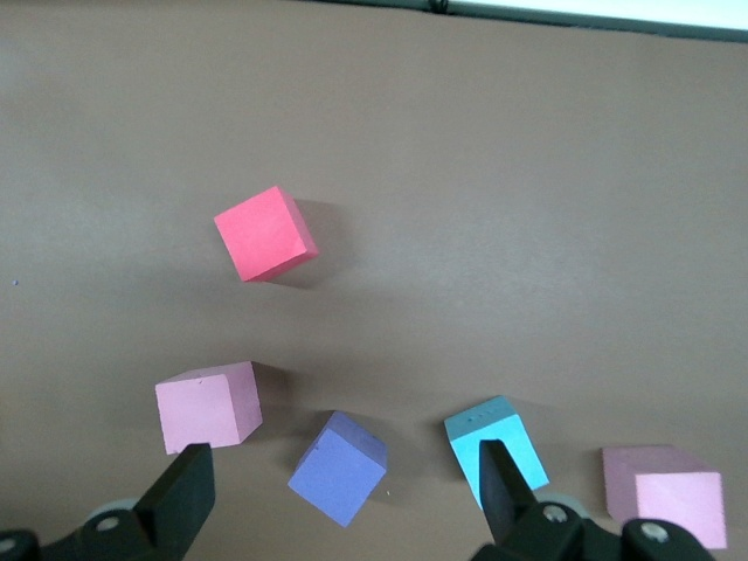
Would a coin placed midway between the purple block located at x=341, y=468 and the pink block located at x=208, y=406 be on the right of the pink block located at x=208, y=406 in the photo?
Yes.
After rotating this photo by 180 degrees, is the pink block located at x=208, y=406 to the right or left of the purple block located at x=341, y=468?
Right.
